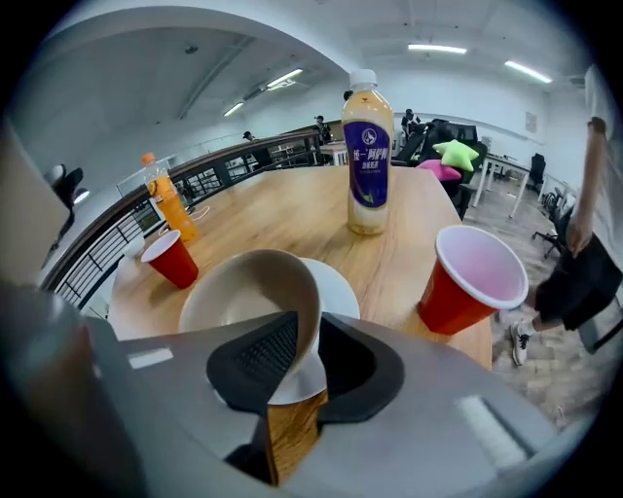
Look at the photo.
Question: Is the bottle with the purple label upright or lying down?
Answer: The bottle with the purple label is standing upright.

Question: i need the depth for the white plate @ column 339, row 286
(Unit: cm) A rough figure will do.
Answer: 15 centimetres.

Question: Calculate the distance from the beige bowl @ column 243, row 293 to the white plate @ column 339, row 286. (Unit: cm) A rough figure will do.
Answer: 11 centimetres.

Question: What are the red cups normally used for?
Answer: They are normally used for holding drinks.

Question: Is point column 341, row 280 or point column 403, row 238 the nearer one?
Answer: Point column 341, row 280.

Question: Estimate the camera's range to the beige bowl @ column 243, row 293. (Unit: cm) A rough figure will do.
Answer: 15 centimetres.

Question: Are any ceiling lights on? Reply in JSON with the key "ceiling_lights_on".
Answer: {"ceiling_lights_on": true}

